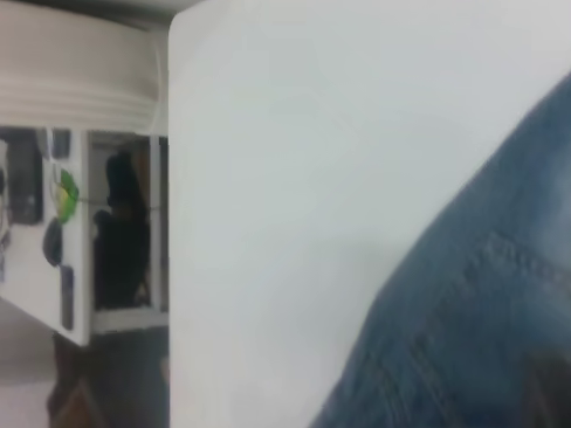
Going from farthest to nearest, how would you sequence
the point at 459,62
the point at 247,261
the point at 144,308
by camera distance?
the point at 144,308 > the point at 247,261 > the point at 459,62

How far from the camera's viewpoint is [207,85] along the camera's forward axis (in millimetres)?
773

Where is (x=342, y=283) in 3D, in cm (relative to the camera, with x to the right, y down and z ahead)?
(4.6, 5.7, 57.6)

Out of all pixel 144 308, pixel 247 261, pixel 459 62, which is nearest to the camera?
pixel 459 62

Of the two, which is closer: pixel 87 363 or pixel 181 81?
pixel 181 81

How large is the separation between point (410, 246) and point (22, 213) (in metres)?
1.766

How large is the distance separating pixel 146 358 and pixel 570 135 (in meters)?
1.568

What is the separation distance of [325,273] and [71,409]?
1.827m

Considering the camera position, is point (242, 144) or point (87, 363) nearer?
point (242, 144)

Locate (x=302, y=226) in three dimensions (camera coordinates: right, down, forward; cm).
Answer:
(1.5, 1.1, 62.4)

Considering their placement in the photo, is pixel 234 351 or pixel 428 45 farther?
pixel 234 351

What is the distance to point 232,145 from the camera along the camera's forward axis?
2.391 feet

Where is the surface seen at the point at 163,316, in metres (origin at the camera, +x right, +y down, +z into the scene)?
(-0.306, 0.256, 1.793)

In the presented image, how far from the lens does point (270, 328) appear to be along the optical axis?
2.197 feet

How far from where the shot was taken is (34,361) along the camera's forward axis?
10.356 ft

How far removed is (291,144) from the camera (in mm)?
634

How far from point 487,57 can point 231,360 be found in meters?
0.421

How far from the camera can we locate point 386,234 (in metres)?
0.529

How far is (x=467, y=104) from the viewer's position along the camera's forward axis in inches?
18.23

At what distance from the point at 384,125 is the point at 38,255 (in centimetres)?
162.1

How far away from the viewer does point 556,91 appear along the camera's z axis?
40.3 cm

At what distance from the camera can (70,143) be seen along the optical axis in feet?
5.409

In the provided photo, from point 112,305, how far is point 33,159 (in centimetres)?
50.0
